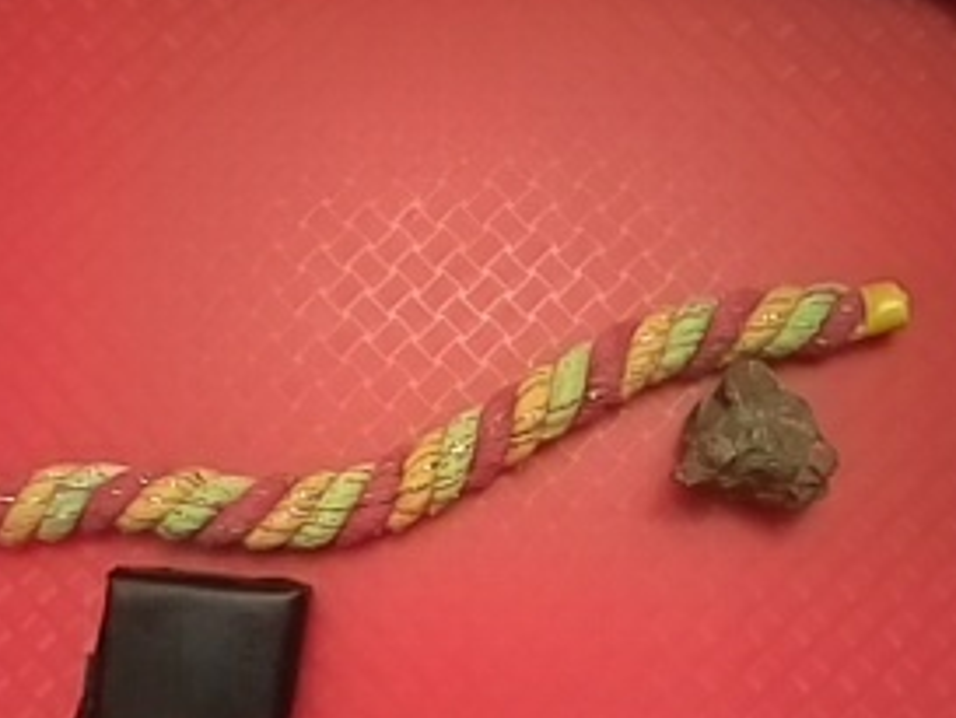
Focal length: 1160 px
Prompt: If the photo is rotated 180 degrees, on which side of the brown rock at (761, 439) does the black block at (197, 663) appear, left or right?
Response: right

Prompt: If the brown rock at (761, 439) drifted to the right in the image and the black block at (197, 663) didn't move, would the two get closer horizontally?
Response: no

